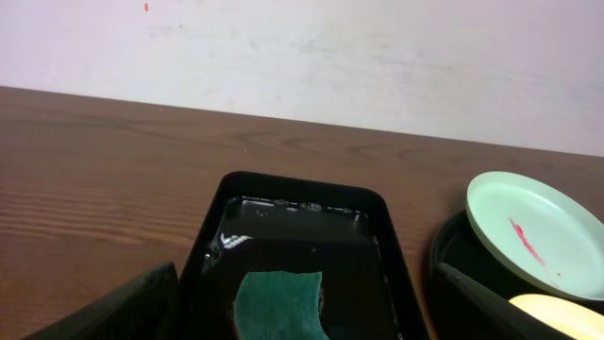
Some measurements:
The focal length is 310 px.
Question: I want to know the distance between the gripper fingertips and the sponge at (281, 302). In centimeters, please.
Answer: 17.9 cm.

